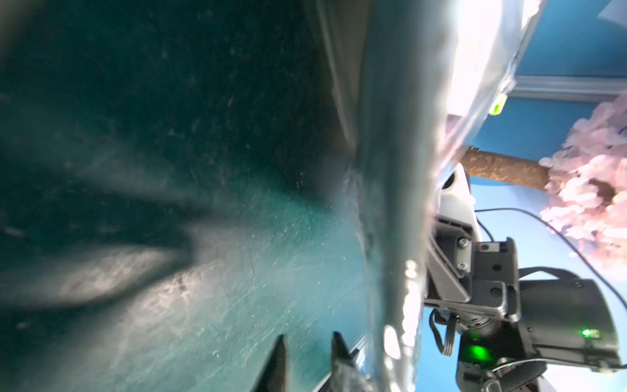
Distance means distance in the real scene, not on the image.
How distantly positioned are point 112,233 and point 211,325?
7.1 cm

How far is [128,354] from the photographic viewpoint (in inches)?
3.34

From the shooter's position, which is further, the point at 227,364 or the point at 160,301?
the point at 227,364

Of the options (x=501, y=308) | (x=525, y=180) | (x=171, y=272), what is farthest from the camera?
(x=525, y=180)

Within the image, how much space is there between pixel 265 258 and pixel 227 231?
0.038 m

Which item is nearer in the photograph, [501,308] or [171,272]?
[171,272]

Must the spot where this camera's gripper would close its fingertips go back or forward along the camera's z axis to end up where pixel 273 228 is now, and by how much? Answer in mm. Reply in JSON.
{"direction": "forward", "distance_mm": 36}

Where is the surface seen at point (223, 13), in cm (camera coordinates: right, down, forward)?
(-2.9, -6.0, 7.2)

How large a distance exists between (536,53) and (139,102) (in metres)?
0.776

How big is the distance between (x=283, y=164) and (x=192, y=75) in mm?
57

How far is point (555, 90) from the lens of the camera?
537 mm

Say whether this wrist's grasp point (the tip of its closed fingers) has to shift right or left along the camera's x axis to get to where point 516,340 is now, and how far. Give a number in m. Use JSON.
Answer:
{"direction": "right", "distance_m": 0.203}

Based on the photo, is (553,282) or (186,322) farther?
(553,282)

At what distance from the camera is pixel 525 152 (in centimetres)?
55.8

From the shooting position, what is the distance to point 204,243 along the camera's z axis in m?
0.096

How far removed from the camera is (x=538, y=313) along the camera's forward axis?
0.637 feet

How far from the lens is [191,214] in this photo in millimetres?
87

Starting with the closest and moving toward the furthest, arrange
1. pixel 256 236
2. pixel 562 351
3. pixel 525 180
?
pixel 256 236
pixel 562 351
pixel 525 180

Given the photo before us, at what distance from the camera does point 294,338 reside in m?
0.210

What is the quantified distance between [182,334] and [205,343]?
19 millimetres

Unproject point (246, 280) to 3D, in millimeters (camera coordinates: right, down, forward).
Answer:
(-37, 40, 127)

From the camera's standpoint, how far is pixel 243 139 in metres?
0.095

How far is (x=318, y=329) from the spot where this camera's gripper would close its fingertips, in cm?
18.9

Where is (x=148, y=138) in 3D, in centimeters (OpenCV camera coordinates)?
(-5.0, -2.0, 6.7)

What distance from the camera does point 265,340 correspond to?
16.8 cm

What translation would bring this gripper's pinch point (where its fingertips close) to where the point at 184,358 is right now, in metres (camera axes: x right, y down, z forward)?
(-0.063, 0.020, 0.013)

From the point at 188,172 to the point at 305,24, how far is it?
0.267ft
